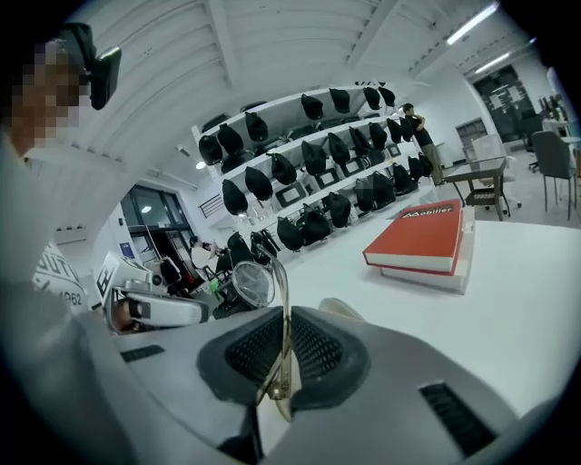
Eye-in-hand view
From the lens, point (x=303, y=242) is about nine hundred ten millimetres away.
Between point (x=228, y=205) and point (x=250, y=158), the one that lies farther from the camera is point (x=250, y=158).
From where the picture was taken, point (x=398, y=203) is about one thousand fifty-two millimetres away.
